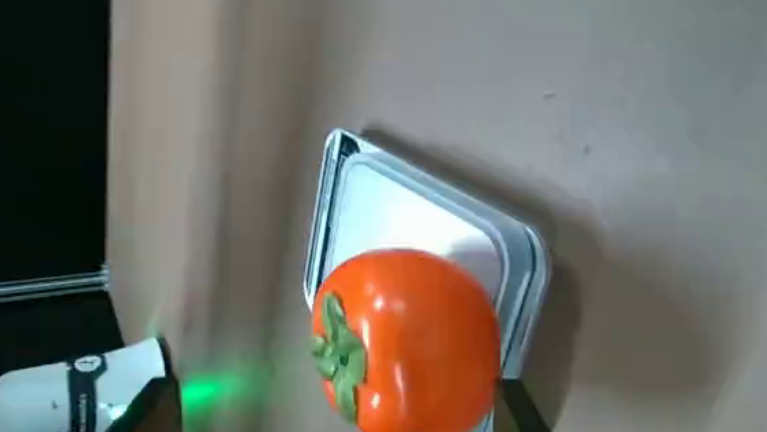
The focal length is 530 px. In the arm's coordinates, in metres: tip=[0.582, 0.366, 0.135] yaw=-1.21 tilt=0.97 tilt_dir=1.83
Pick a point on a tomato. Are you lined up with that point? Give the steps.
Tomato: at (406, 335)
Spot straight below the gripper: (606, 312)
Offset right in the picture ≈ -0.023 m
Offset up in the picture ≈ 0.001 m
Picture right, in the arm's axes = (cos(yaw), sin(yaw)) = (cos(-1.21), sin(-1.21)) = (0.353, -0.936)
Picture up, in the arm's axes = (-sin(yaw), cos(yaw)) = (0.936, 0.353)
Move = offset right × picture right + offset up × picture up = -0.023 × (0.353, -0.936) + 0.001 × (0.936, 0.353) = (-0.007, 0.022) m
Target = tip + move = (0.582, 0.366) + (-0.007, 0.022) = (0.575, 0.388) m
Distance to move = √((-0.007)² + 0.022²) = 0.023 m
Lined up (within 0.02 m)? 0.023 ≥ 0.02, so no
